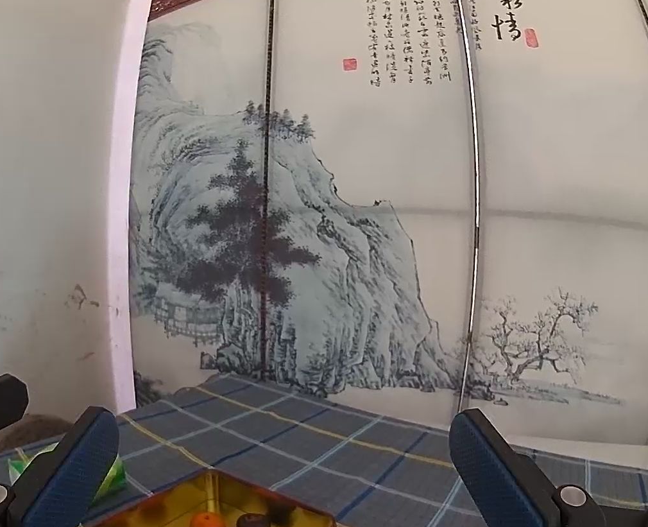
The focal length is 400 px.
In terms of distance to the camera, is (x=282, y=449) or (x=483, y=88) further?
(x=483, y=88)

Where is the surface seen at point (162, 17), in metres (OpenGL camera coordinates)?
(-0.517, 0.852, -1.070)

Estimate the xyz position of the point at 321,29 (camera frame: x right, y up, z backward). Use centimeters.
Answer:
(0.9, 60.2, -89.3)

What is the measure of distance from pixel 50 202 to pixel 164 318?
0.495 meters

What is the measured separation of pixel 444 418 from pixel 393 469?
339 mm

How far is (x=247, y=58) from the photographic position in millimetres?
960

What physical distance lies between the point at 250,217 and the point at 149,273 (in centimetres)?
38.3

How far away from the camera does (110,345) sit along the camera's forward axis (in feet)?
3.784

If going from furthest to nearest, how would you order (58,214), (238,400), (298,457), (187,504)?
1. (58,214)
2. (238,400)
3. (298,457)
4. (187,504)

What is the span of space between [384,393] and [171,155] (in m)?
0.859

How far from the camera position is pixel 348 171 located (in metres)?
0.886

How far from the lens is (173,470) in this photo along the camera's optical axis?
473 mm

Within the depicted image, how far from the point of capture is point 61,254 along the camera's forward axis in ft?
3.234

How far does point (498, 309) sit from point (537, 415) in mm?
252

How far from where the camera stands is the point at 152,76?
1.078 m

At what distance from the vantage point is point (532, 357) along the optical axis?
2.425 feet

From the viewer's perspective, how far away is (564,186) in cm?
70.9

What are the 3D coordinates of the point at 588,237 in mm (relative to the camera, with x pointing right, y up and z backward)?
(549, 64, -686)

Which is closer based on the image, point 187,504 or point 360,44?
point 187,504

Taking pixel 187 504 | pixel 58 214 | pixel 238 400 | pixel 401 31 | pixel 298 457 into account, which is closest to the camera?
pixel 187 504

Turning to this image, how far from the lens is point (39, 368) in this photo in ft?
2.974

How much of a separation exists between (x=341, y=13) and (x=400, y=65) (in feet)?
0.738

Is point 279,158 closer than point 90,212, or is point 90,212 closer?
point 279,158
